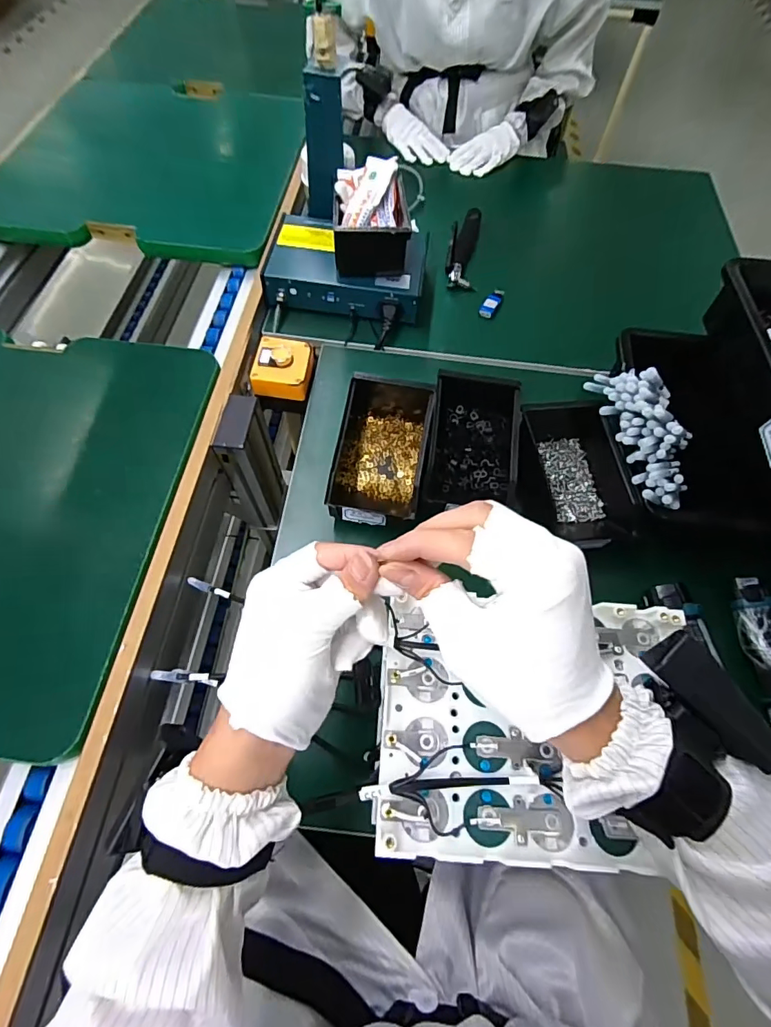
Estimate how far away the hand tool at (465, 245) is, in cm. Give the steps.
Edge pixels: (471, 208), (461, 290)
True size across the line of sight ≈ 14.1 cm
Size in the image = sqrt((471 - 461)^2 + (290 - 208)^2) = 83 px
Focal length ≈ 470 px
Depth = focal length * true size / size in the image = 470 * 14.1 / 83 = 79.8 cm
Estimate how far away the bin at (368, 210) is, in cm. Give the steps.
Edge pixels: (373, 157), (372, 278)
True size across the line of sight ≈ 17.6 cm
Size in the image = sqrt((373 - 372)^2 + (278 - 157)^2) = 121 px
Depth = focal length * true size / size in the image = 470 * 17.6 / 121 = 68.4 cm
